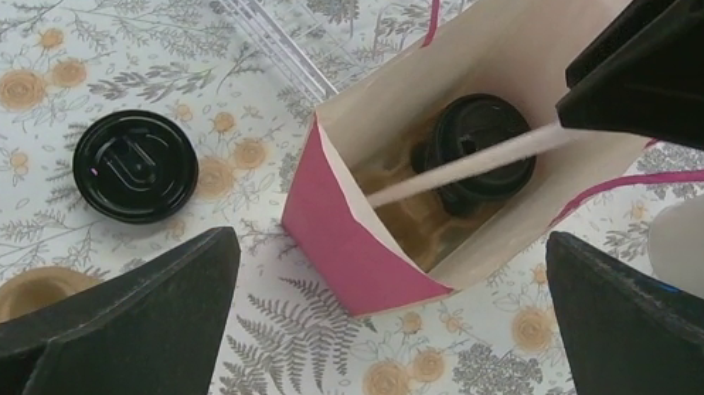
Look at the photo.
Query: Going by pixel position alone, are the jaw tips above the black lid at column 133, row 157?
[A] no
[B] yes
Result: [A]
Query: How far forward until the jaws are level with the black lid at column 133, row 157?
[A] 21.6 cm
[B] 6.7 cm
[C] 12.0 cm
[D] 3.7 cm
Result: [A]
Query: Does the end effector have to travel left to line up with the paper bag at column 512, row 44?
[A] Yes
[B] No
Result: [B]
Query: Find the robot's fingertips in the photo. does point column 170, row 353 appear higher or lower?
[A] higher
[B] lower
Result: [B]
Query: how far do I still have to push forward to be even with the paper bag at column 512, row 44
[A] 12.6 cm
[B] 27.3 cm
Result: [B]
